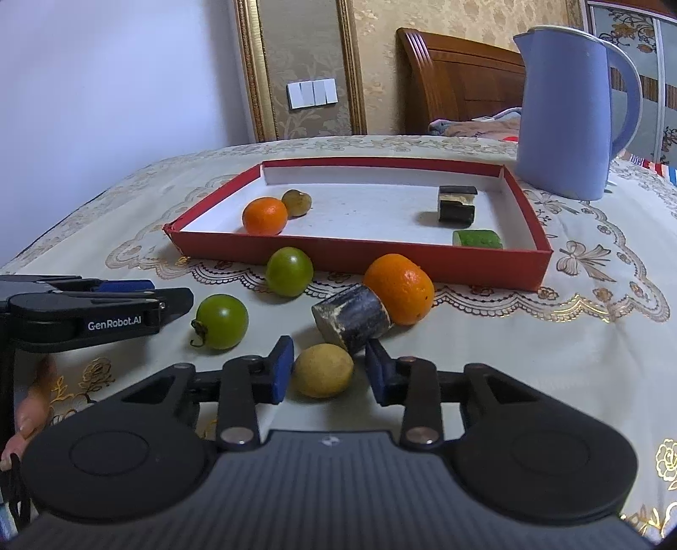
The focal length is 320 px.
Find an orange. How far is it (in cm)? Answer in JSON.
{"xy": [400, 289], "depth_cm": 16.6}
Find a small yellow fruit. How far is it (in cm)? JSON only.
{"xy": [323, 369], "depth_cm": 14.2}
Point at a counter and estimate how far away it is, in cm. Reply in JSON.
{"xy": [528, 360], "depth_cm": 14.8}
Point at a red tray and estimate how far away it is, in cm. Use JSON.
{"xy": [355, 256], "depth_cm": 21.9}
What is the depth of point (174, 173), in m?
0.60
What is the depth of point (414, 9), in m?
0.97
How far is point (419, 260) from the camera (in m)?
0.20
